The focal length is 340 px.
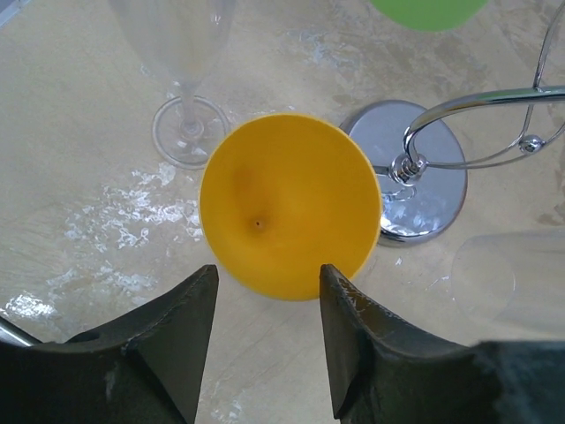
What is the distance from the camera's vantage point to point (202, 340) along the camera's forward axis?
121 millimetres

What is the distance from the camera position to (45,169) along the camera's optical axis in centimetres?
28.1

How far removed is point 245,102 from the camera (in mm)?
326

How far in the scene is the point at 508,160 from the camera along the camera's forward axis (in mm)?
383

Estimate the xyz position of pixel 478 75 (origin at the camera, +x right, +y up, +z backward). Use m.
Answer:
(0.220, 0.161, -0.391)

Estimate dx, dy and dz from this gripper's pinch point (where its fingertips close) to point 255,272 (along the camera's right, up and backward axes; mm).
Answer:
(-8, -5, -30)

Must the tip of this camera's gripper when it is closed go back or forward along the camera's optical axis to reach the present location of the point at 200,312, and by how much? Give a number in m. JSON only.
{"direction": "back", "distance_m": 0.031}

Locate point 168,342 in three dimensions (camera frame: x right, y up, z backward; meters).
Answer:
(-0.029, -0.031, -0.084)

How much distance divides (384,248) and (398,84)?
0.177m

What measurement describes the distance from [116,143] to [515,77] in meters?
0.444

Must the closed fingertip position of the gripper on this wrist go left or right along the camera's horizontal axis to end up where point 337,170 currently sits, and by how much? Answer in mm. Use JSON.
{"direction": "right", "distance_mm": 33}

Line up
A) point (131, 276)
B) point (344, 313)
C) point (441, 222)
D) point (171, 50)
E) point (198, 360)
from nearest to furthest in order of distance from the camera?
point (344, 313)
point (198, 360)
point (171, 50)
point (131, 276)
point (441, 222)

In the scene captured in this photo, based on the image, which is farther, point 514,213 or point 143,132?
point 514,213

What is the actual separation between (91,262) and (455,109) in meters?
0.294

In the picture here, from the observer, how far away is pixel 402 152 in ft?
1.080

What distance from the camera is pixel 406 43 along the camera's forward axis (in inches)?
14.79

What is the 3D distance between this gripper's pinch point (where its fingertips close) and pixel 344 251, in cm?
4.5

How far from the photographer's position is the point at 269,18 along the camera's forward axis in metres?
0.344

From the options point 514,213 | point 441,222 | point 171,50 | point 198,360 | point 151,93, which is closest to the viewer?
point 198,360

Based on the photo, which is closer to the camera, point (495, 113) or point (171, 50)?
point (171, 50)

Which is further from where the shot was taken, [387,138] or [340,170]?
[387,138]

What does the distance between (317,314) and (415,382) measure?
27.2 centimetres

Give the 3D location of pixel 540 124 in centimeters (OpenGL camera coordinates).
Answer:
(30.0, 10.6, -40.1)

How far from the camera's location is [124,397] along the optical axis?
0.061m

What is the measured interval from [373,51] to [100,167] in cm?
29.5

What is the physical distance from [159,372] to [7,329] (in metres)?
0.259

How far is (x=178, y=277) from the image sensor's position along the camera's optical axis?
292 mm
